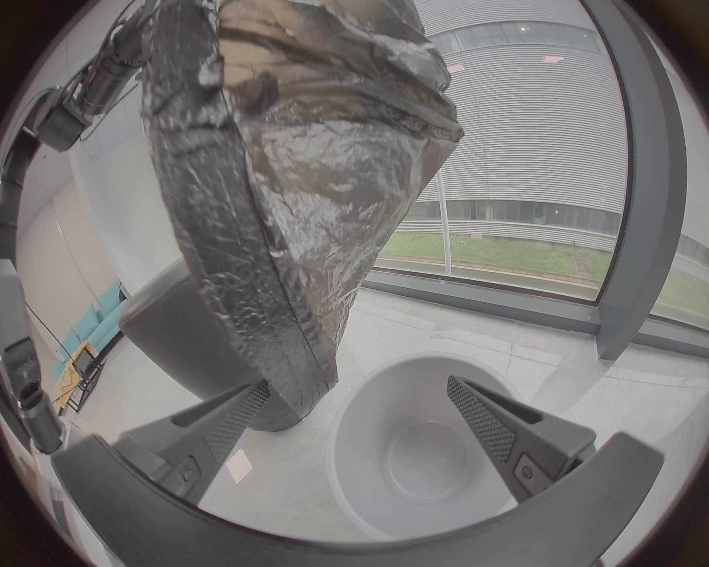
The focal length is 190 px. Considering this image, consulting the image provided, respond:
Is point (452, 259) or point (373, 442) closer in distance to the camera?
point (373, 442)

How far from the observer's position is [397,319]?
2.060 ft

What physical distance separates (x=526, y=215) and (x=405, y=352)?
490 millimetres

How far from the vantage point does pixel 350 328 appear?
2.179 feet

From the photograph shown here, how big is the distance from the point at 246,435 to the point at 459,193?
902mm

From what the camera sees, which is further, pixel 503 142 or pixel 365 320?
pixel 365 320

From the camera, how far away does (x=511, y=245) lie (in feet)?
1.440

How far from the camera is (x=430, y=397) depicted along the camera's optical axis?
0.274 m

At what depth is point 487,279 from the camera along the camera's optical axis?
1.791ft

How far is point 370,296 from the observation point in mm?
775

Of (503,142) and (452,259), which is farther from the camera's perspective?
(452,259)

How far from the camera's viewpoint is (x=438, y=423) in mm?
328

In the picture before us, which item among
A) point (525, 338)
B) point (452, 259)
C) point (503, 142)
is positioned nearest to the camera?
point (503, 142)

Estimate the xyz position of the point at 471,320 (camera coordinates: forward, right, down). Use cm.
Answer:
(52.2, 35.3, 11.0)

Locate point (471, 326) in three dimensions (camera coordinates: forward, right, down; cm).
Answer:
(50.5, 34.4, 12.5)

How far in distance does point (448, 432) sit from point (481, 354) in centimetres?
22.0

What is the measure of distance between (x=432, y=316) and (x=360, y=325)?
0.247m

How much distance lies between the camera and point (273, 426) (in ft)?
1.241

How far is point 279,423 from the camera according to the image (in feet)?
1.258

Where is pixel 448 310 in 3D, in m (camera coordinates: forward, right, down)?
(0.584, 0.305, 0.086)

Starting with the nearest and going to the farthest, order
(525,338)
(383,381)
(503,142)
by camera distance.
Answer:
(383,381)
(503,142)
(525,338)

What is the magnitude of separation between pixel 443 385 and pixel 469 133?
21.09 inches

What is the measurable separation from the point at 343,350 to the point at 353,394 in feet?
1.234
